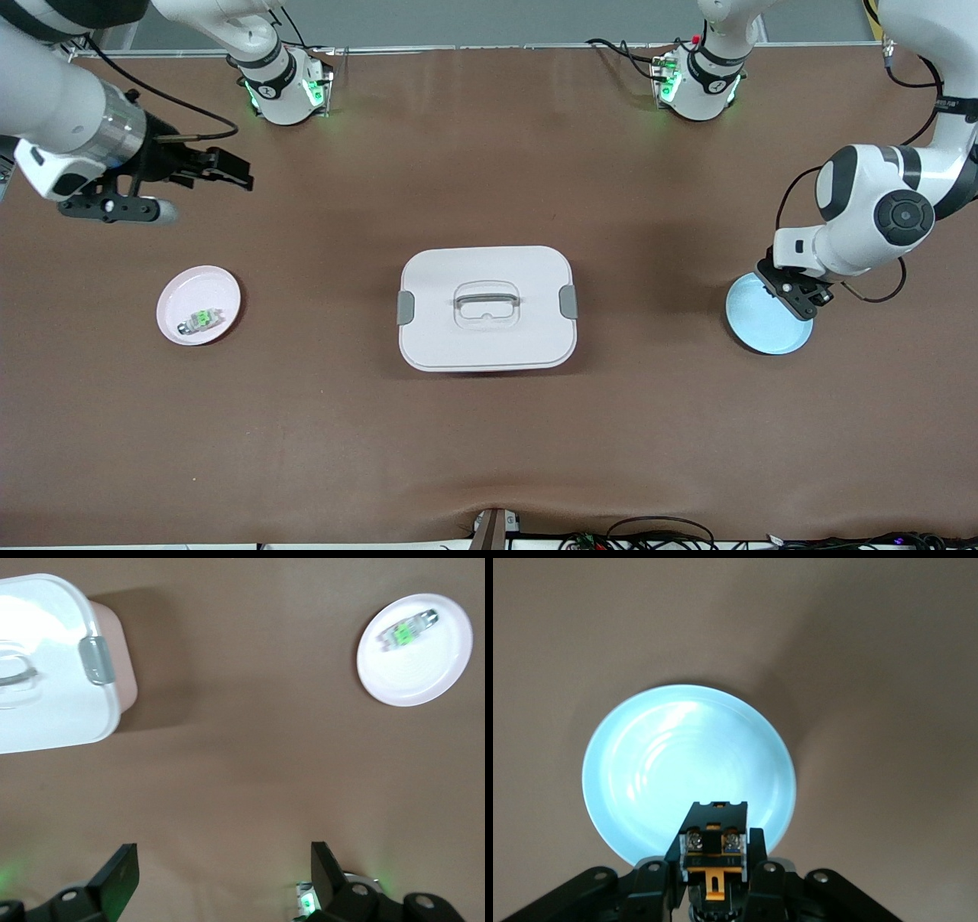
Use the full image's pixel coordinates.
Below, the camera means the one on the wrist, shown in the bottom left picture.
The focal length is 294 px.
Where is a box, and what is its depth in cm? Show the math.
Position in the image: (46, 657)
Edge pixels: (61, 577), (61, 747)
Size in the image = 747 - 577 = 170 px
Physical size ≈ 24.7 cm
Distance from the camera = focal length · physical size / size in the image = 294 · 24.7 / 170 = 42.7 cm
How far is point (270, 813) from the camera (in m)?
0.652
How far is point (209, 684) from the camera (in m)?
0.566
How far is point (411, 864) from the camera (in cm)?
66.5
